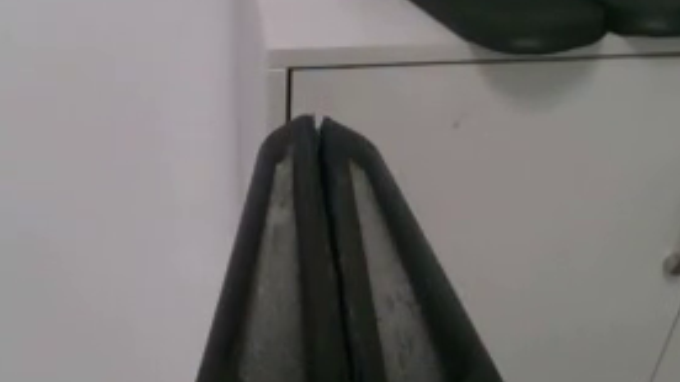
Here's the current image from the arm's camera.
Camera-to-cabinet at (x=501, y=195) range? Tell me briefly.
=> About 43.2cm.
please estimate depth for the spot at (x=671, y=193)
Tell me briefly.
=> Estimated at 45.6cm.
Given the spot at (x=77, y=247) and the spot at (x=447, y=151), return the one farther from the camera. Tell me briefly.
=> The spot at (x=77, y=247), I'd say.
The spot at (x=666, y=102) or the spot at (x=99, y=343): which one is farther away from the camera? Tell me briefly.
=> Probably the spot at (x=99, y=343).
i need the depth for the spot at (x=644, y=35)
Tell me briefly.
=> Maybe 38.5cm.
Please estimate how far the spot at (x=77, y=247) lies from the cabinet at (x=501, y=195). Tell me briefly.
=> Roughly 46.3cm.
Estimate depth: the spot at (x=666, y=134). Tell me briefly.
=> Around 43.1cm.
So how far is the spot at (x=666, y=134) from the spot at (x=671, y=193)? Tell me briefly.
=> 4.1cm
